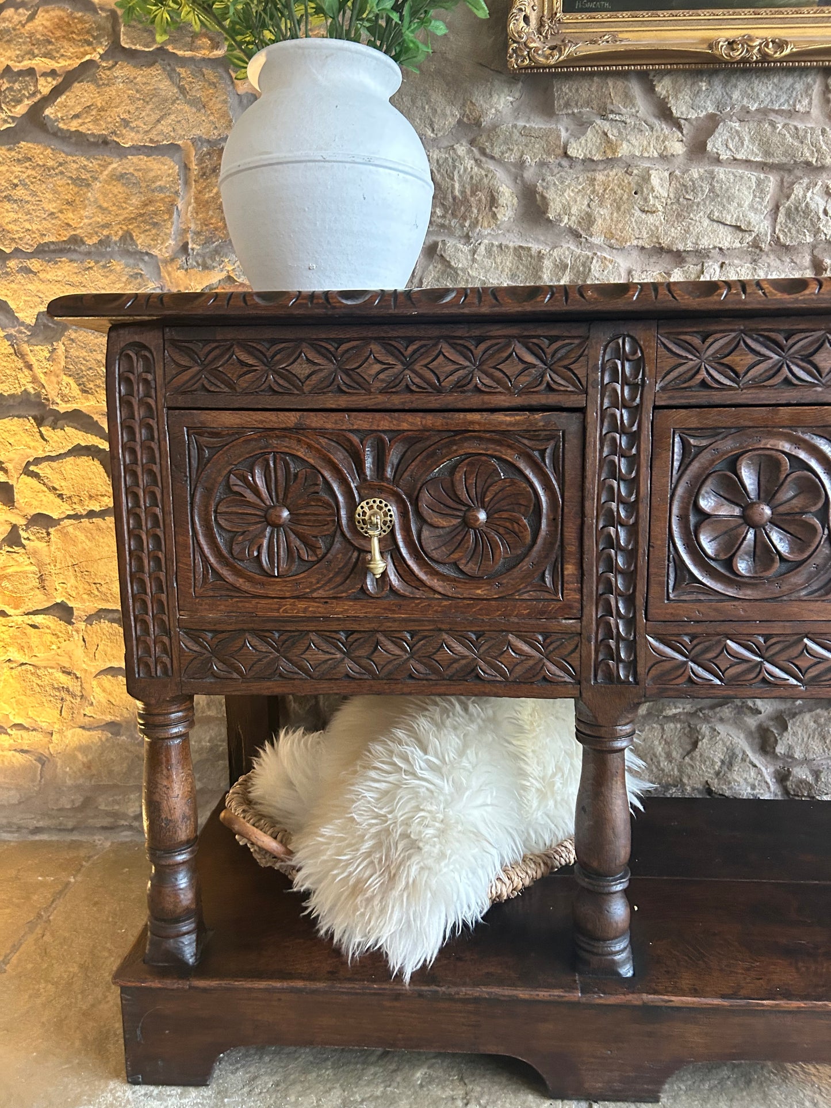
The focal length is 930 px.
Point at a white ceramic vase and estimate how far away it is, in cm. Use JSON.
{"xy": [326, 172], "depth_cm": 94.1}
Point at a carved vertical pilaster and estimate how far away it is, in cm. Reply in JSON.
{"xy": [609, 634], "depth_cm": 90.0}
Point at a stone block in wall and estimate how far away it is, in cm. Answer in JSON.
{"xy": [661, 206], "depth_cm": 129.0}
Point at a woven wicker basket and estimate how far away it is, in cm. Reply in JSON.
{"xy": [280, 847], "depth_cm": 111.6}
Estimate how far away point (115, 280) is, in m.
1.363
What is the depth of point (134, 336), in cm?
89.6
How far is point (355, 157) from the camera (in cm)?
94.5
